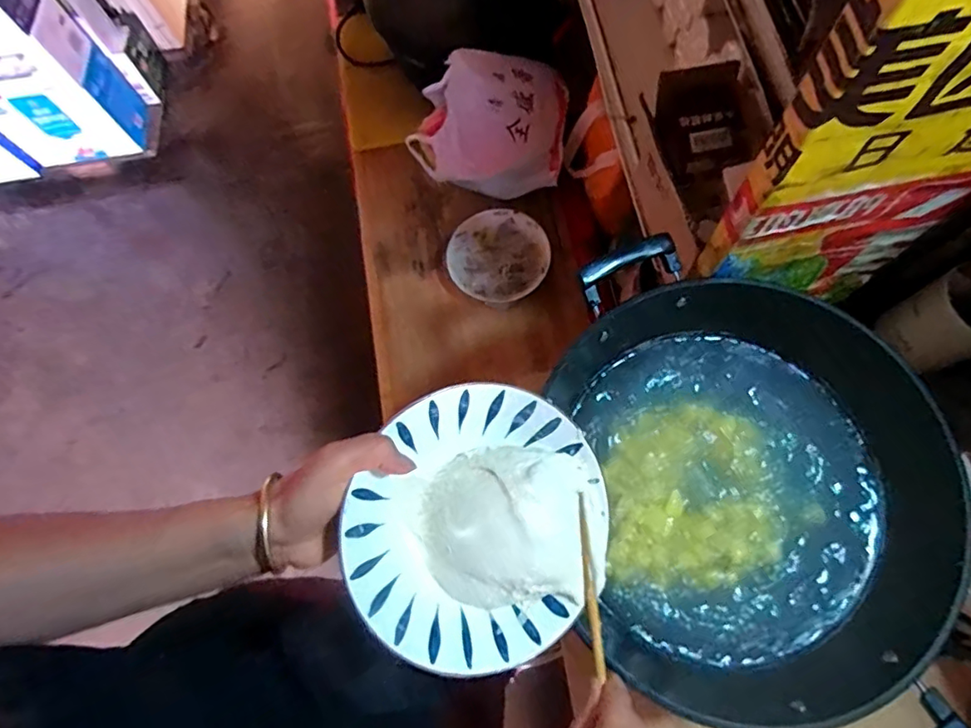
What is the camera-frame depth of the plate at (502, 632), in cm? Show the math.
Edge pixels: (473, 382), (473, 677)
Physical size across the view: about 21.8 cm
Size in pixels = 677 - 382 = 295 px
Focal length: about 550 px
Depth = focal length * physical size / size in pixels = 550 * 21.8 / 295 = 40.6 cm
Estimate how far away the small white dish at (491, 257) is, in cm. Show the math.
Edge pixels: (444, 257), (551, 257)
Physical size across the view: about 19.2 cm
Size in pixels = 551 - 444 = 107 px
Depth = focal length * physical size / size in pixels = 550 * 19.2 / 107 = 98.7 cm
